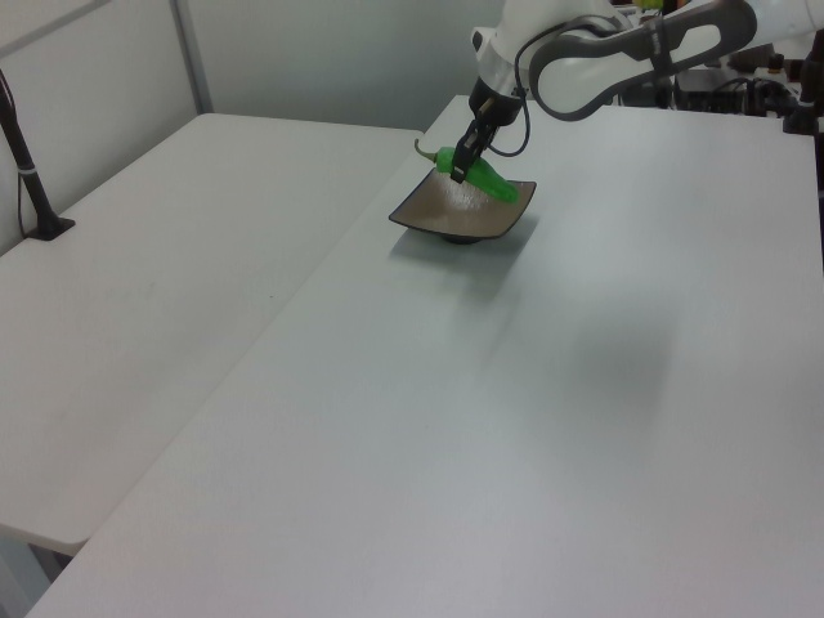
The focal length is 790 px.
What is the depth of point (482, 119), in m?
1.125
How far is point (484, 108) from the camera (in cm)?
111.4
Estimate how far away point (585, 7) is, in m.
0.982
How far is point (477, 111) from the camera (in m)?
1.124
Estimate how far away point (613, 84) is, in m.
0.922
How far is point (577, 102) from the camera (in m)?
0.944
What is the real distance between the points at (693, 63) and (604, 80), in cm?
9.9
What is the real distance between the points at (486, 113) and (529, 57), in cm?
11.0
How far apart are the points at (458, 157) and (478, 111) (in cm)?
8.1
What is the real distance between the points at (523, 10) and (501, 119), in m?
0.165
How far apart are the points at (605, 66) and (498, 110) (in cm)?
22.0
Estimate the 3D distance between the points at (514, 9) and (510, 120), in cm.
16.8
